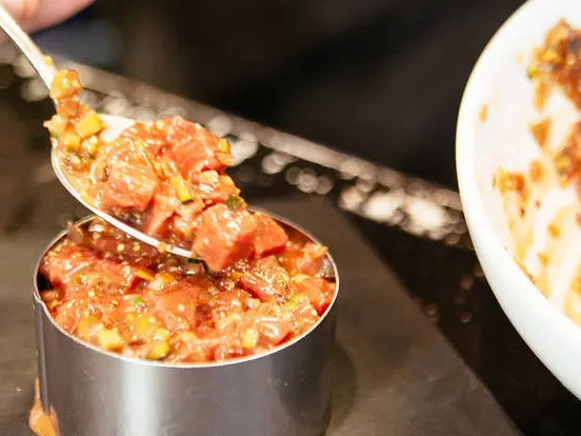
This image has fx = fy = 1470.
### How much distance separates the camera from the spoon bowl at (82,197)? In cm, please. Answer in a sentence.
The spoon bowl at (82,197) has a depth from the camera of 41.5 centimeters.

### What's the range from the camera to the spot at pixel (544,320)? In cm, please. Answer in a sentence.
The distance from the camera to the spot at pixel (544,320) is 36.6 centimeters.

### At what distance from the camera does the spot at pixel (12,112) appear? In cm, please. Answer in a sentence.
From where the picture was taken, the spot at pixel (12,112) is about 56.6 centimeters away.

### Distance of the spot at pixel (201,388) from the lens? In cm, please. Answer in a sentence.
From the lens, the spot at pixel (201,388) is about 37.7 centimeters away.

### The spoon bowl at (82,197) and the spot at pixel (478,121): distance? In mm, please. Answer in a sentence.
A straight line from the spoon bowl at (82,197) to the spot at pixel (478,121) would be 115 millimeters long.

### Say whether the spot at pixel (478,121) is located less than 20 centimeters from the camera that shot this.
nope

